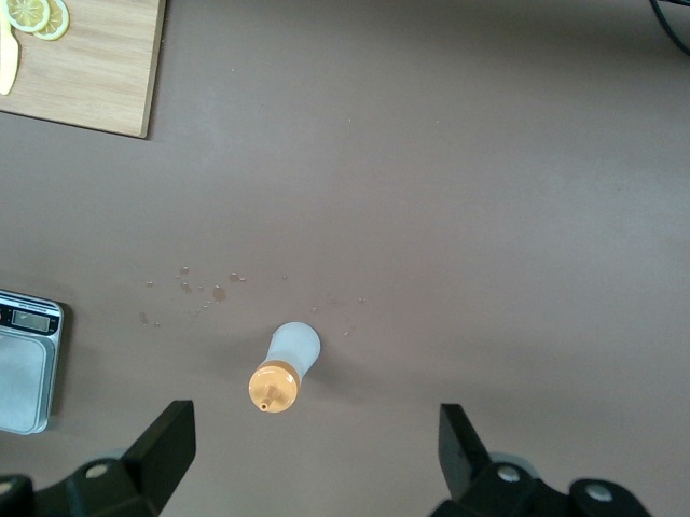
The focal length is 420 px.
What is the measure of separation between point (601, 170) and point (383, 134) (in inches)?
11.84

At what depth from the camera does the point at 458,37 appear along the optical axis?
0.56 metres

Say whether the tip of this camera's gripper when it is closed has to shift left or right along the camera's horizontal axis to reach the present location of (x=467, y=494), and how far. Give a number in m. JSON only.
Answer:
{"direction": "right", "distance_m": 0.039}

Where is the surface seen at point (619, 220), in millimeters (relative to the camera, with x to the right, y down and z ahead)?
(374, -55, 569)

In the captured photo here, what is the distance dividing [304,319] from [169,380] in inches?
8.92

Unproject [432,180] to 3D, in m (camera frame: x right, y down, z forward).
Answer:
(0.117, -0.110, 0.575)

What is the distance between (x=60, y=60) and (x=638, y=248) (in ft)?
2.74

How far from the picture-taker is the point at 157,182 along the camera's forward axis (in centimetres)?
59.3

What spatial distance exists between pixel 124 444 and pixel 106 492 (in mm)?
652

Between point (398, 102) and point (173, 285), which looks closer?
point (398, 102)

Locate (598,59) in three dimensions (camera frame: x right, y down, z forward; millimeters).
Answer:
(334, -267, 549)

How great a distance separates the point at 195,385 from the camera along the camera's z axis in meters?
0.62

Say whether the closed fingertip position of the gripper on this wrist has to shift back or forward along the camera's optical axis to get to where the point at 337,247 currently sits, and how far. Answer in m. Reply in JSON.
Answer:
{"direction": "forward", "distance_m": 0.427}

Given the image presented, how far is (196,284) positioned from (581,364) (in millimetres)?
565

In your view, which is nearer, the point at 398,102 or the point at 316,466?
the point at 398,102

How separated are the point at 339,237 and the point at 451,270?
6.47 inches

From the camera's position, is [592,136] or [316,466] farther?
[316,466]

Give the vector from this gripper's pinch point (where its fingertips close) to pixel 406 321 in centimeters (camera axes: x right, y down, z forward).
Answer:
(9.5, 2.8, 43.3)

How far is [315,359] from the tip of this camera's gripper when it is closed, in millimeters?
431

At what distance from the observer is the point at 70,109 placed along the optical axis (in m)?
0.57

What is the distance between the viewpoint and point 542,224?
0.57 m

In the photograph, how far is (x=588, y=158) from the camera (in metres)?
0.56

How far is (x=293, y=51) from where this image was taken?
56.6 centimetres

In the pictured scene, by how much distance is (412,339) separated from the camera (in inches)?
23.59

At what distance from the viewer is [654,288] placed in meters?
0.58
